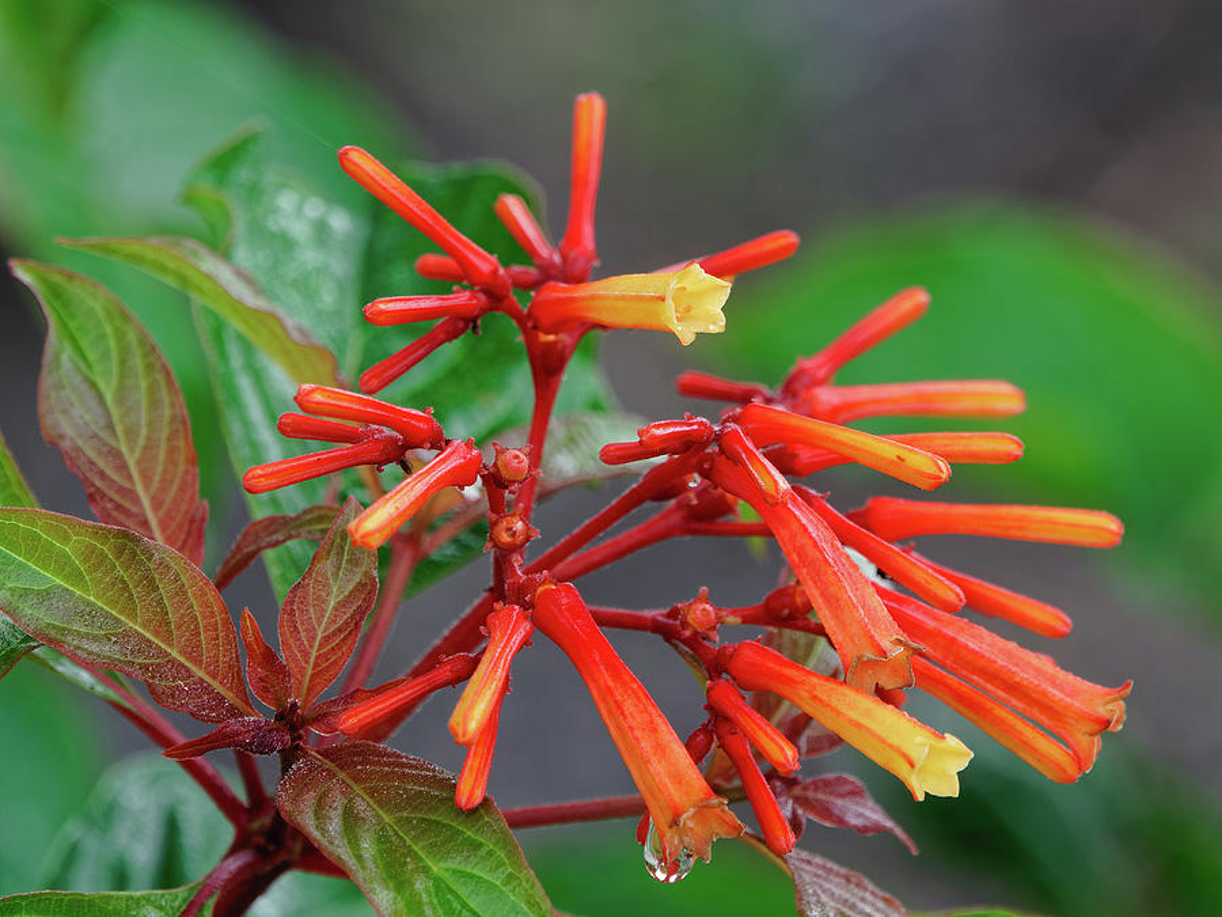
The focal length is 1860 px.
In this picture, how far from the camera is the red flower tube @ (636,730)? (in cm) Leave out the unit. 11.1
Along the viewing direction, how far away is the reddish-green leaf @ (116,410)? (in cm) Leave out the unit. 13.1
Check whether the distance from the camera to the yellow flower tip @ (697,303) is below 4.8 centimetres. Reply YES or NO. NO
